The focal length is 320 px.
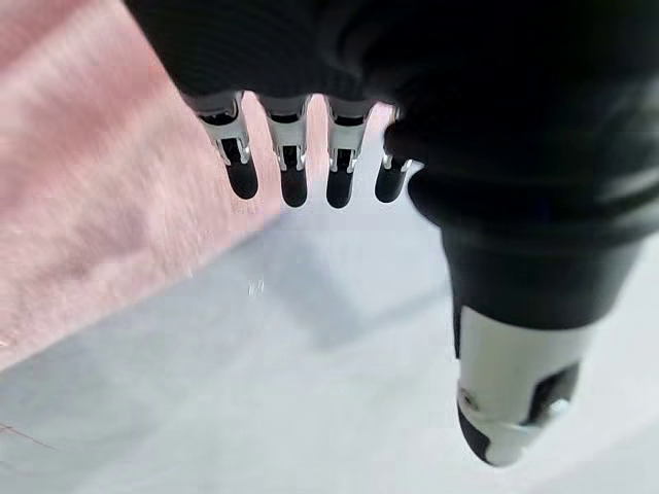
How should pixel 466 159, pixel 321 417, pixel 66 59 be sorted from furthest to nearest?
pixel 321 417, pixel 66 59, pixel 466 159

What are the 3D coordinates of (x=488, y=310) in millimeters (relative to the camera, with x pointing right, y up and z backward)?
(29, -8, -61)

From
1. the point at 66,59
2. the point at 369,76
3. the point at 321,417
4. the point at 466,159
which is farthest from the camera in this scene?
the point at 321,417

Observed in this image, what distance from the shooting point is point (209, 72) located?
3.20 inches

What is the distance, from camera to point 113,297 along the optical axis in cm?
23.5

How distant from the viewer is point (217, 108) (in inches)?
5.01

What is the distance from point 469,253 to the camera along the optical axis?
2.25 inches

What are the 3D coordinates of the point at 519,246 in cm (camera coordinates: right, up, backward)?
(2.9, 0.3, -5.0)

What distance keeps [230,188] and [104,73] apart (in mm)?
96

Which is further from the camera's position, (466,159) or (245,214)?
(245,214)

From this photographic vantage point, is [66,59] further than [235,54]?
Yes

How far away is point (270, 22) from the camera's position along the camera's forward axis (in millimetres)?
63

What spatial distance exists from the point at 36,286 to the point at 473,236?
0.917ft

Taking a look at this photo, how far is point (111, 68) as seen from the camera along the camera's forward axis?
0.19 m

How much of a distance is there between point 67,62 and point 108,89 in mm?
30

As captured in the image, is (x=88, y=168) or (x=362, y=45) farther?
(x=88, y=168)

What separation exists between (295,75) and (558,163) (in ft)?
0.20

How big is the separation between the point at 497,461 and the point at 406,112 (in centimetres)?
10.4

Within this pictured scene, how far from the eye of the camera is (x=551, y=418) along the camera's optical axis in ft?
0.24

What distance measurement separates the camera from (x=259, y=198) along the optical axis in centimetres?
22.9

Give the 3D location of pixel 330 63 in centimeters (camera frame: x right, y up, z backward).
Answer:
(-0.1, 4.4, -7.0)

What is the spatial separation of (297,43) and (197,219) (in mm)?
178

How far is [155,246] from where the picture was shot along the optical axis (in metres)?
0.22
